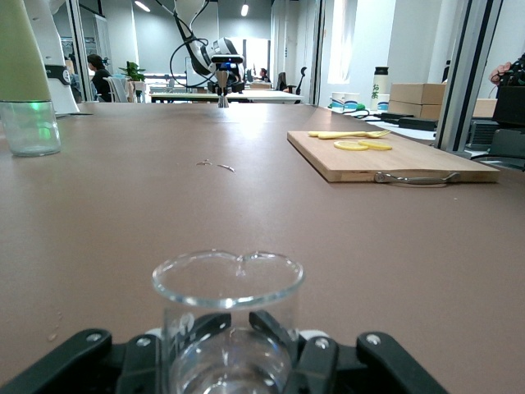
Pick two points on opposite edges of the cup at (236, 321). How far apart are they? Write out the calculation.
Physical span: about 6.2 cm
Opposite edges: (163, 321), (295, 321)
Span in the image = 295 - 163 = 132 px
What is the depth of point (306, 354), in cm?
11.0
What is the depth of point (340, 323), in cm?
16.8
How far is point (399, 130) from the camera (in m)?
0.92
